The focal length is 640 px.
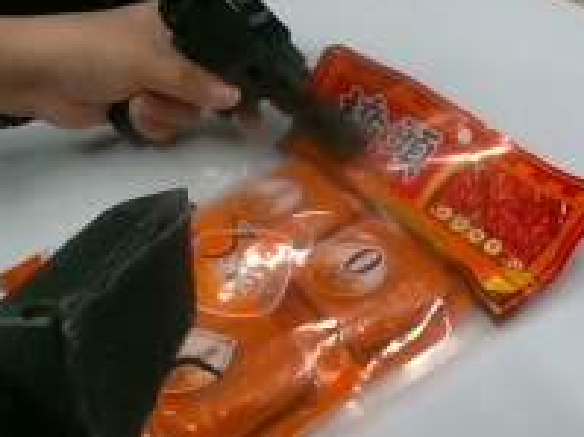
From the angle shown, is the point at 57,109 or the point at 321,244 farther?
the point at 57,109

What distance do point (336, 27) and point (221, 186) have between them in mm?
213

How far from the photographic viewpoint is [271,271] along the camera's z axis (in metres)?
0.30

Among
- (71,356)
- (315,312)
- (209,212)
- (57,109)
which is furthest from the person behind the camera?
(57,109)

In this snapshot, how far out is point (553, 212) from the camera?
0.988 ft

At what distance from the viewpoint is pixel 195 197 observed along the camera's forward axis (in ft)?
1.24

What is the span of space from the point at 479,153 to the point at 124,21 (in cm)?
20.6

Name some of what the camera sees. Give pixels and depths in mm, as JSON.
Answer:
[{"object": "bag", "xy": [341, 288], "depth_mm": 291}]

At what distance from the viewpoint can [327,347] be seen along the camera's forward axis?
0.27 m

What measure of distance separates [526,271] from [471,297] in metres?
0.03

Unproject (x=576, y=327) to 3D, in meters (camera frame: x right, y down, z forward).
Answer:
(0.129, 0.050, 0.277)

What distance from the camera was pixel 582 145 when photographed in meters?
0.37

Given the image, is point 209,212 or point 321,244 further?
point 209,212

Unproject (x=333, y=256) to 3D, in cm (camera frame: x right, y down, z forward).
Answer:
(2.0, 1.8, 30.6)

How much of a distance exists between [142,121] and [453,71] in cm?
22.2

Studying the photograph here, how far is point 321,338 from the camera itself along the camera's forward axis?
27.6cm

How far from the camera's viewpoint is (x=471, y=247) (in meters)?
0.31

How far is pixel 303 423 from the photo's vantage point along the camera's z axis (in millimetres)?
256
